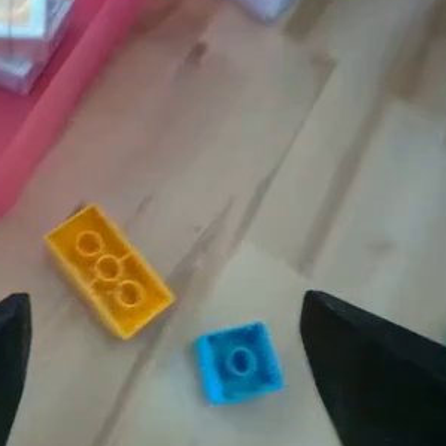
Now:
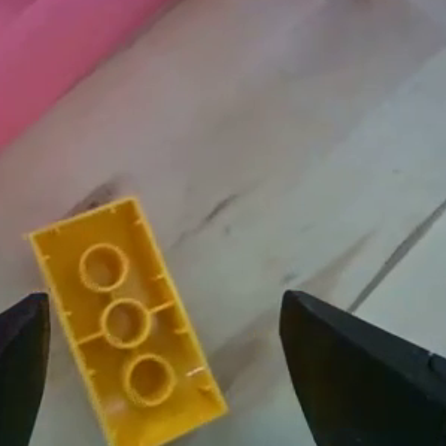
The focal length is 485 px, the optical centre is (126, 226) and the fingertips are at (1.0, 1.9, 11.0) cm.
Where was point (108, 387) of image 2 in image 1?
[109, 302]
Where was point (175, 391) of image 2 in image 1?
[144, 296]
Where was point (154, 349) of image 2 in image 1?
[127, 278]
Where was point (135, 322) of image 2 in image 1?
[114, 267]
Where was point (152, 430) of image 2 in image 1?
[138, 318]
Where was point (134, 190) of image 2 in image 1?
[94, 203]
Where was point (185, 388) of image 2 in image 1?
[149, 293]
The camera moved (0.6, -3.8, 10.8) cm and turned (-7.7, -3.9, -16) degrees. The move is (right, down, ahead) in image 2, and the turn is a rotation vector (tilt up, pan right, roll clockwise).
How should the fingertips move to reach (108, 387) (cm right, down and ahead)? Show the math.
Same point in image 1: (109, 302)
Lens distortion: small
With the camera's turn undone = (109, 302) rotated by (7.7, 3.9, 16) degrees = (131, 234)
Shift in y = 234 - 387 = -153 px
Pixels from centre = 234 - 226 = 8 px
Depth = (focal length * move down - pixels from centre * move ahead) / shift = (485 * (-3.8) - 8 * 10.8) / (-153) = (-1843 - 86.4) / (-153) = -1929.4 / (-153) = 12.6 cm
Right of the camera = (x - centre x) * depth / focal length = (108 - 126) * 12.6 / 485 = -0.5 cm
Down from the camera = (y - centre y) * depth / focal length = (387 - 226) * 12.6 / 485 = 4.2 cm
From the fingertips = (right, down, depth) - fingertips = (-0.5, 4.2, 12.6) - (1.0, 1.9, 11.0) = (-1.5, 2.3, 1.6) cm
Between the fingers? no
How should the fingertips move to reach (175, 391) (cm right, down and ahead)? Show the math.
Same point in image 1: (144, 296)
Lens distortion: small
With the camera's turn undone = (144, 296) rotated by (7.7, 3.9, 16) degrees = (166, 238)
Shift in y = 238 - 391 = -153 px
Pixels from centre = 238 - 226 = 12 px
Depth = (focal length * move down - pixels from centre * move ahead) / shift = (485 * (-3.8) - 12 * 10.8) / (-153) = (-1843 - 129.6) / (-153) = -1972.6 / (-153) = 12.9 cm
Right of the camera = (x - centre x) * depth / focal length = (175 - 126) * 12.9 / 485 = 1.3 cm
Down from the camera = (y - centre y) * depth / focal length = (391 - 226) * 12.9 / 485 = 4.4 cm
From the fingertips = (right, down, depth) - fingertips = (1.3, 4.4, 12.9) - (1.0, 1.9, 11.0) = (0.3, 2.5, 1.9) cm
Between the fingers? no
